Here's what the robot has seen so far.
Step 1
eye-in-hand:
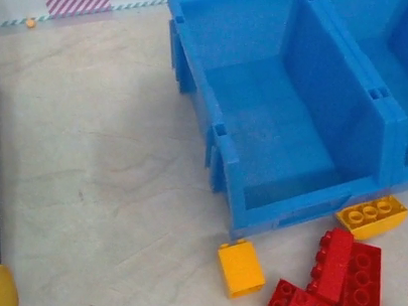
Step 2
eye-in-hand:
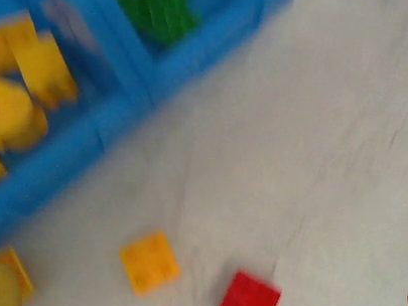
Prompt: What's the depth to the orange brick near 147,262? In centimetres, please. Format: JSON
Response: {"value_cm": 25.5}

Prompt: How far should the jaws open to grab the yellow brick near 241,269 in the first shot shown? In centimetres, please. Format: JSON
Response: {"value_cm": 3.4}

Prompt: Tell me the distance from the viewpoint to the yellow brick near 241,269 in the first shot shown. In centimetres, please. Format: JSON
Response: {"value_cm": 34.2}

